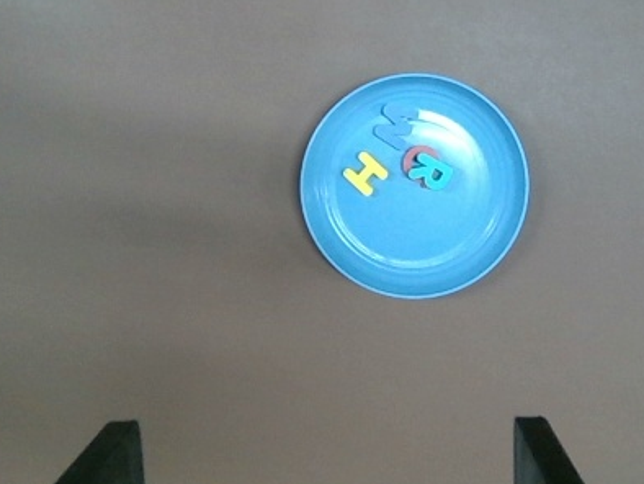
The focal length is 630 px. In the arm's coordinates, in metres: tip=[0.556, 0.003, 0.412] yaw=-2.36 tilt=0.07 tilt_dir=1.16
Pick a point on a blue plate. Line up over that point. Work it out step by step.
Blue plate: pixel (412, 185)
Where the gripper would land: (385, 198)
Error right in the image ≈ 0.024 m
Error up in the image ≈ 0.011 m
Image right, in the arm's axes = (cos(yaw), sin(yaw)) = (cos(-2.36), sin(-2.36)) = (-0.710, -0.704)
Image up, in the arm's axes = (-sin(yaw), cos(yaw)) = (0.704, -0.710)
Move = error right × image right + error up × image up = 0.024 × (-0.710, -0.704) + 0.011 × (0.704, -0.710) = (-0.009, -0.025) m
New position = tip + move = (0.556, 0.003) + (-0.009, -0.025) = (0.547, -0.022) m
Distance to move = √((-0.009)² + (-0.025)²) = 0.027 m
Lined up before moving (within 0.02 m)? 0.027 ≥ 0.02, so no
